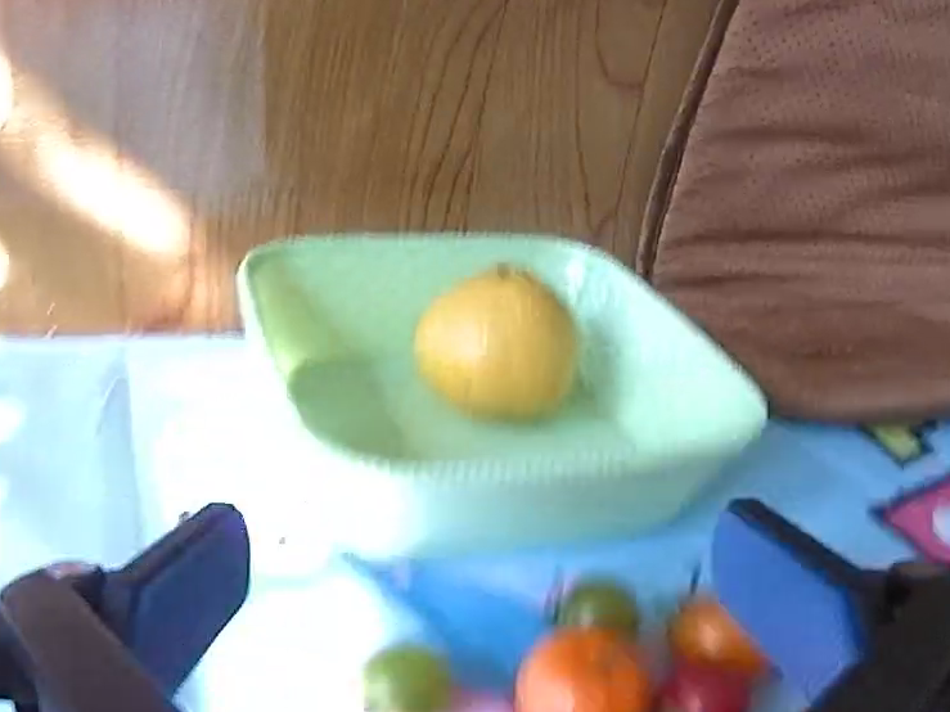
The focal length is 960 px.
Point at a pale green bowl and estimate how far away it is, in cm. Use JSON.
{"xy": [653, 418], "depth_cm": 39.6}
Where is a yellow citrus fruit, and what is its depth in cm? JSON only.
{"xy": [496, 342], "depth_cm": 37.1}
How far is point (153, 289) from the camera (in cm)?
44.2
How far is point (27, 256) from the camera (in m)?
0.421
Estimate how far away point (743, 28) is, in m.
0.485
